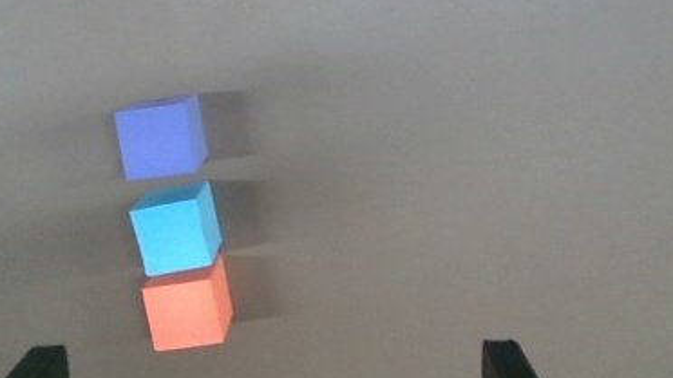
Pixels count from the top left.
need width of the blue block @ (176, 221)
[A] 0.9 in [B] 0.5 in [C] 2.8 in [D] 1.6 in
[C] 2.8 in
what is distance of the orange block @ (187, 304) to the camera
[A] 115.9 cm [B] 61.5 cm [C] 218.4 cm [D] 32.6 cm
[B] 61.5 cm
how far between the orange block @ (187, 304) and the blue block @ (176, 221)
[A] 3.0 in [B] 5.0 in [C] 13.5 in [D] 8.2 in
[A] 3.0 in
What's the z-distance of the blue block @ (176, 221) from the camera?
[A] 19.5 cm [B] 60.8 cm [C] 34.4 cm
[B] 60.8 cm
